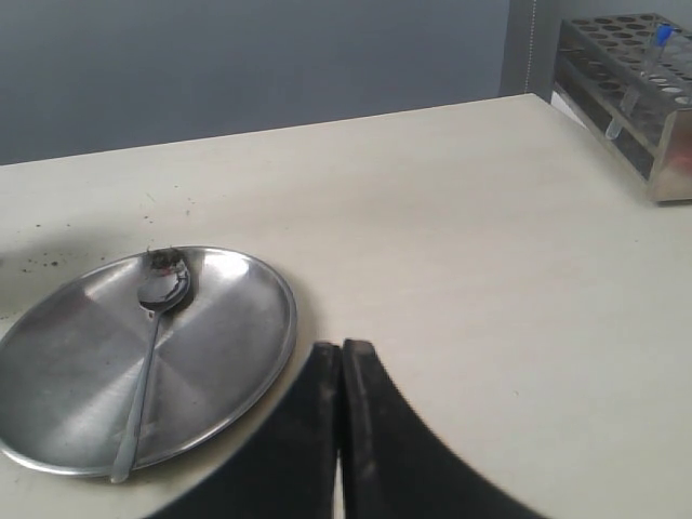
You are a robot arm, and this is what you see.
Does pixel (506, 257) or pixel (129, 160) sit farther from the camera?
pixel (129, 160)
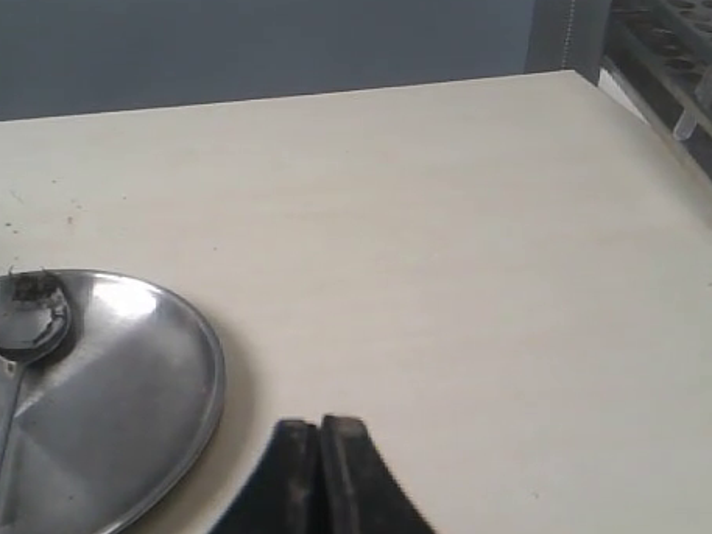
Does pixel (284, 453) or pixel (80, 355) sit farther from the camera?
pixel (80, 355)
